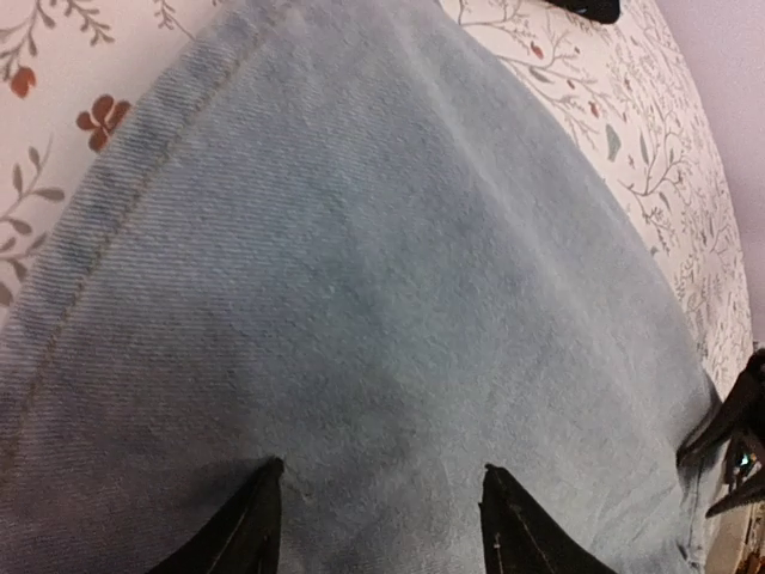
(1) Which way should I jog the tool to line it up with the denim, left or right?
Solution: left
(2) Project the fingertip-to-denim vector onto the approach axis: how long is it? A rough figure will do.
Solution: 4 centimeters
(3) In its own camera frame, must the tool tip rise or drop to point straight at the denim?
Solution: up
